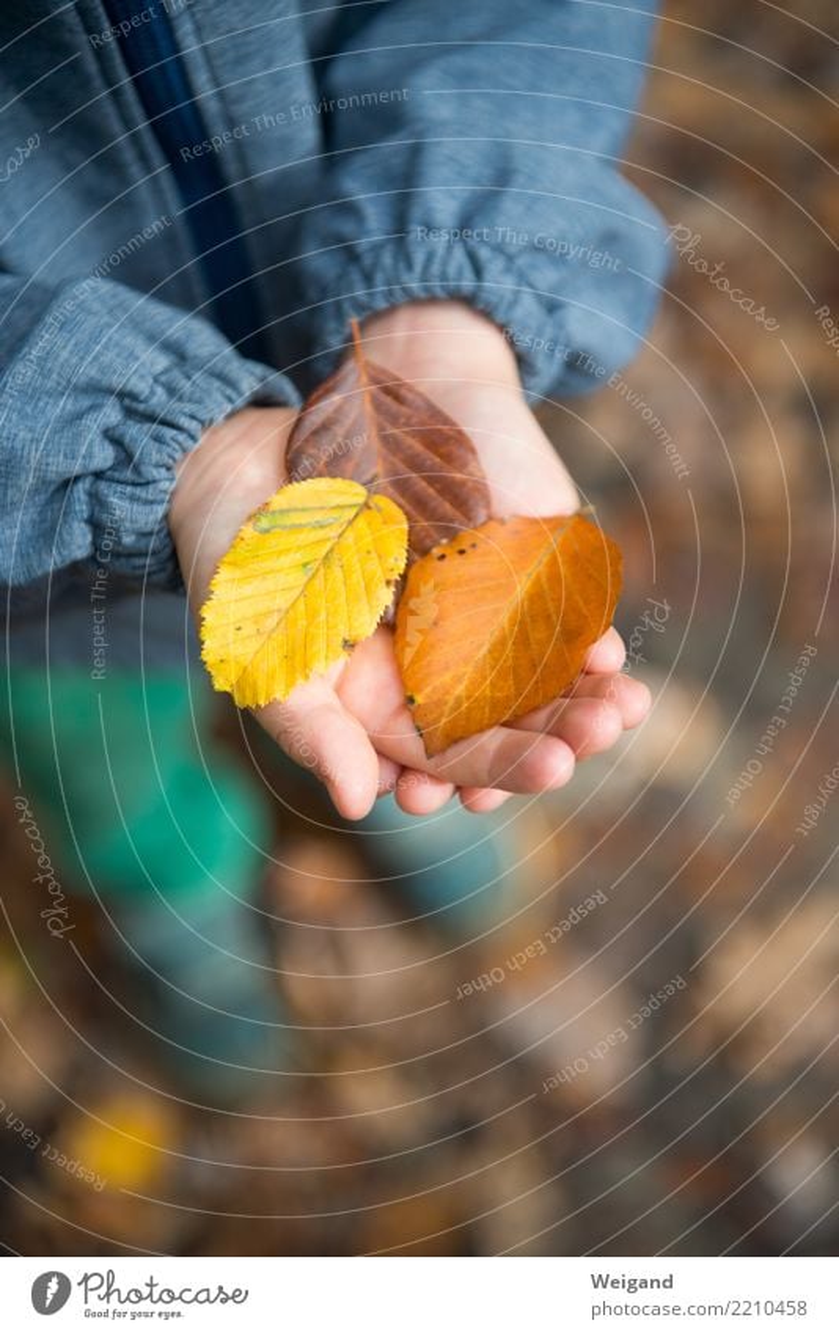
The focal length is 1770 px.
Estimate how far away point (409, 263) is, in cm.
48.4
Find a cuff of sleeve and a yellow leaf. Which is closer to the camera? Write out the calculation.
Cuff of sleeve: pixel (508, 291), depth ≈ 48.8 cm
Yellow leaf: pixel (300, 586), depth ≈ 43.8 cm
Comparison: 43.8 < 48.8
Closer to the camera: yellow leaf
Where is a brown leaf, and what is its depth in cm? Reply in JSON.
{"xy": [503, 621], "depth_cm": 44.1}
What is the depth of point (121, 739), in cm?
57.1
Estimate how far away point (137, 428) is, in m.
0.46
